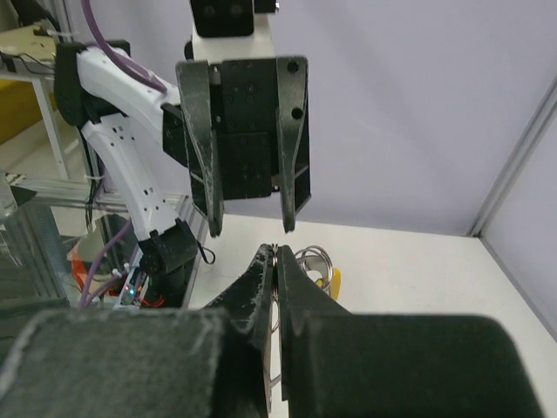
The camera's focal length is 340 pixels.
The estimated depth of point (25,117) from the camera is 2.707 metres.
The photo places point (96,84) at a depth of 0.441 metres.
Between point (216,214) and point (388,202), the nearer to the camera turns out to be point (216,214).
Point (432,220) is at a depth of 0.931 metres.
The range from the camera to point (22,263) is 0.876 metres.
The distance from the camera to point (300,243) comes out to 0.790 metres.
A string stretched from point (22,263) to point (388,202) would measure 0.973 metres.
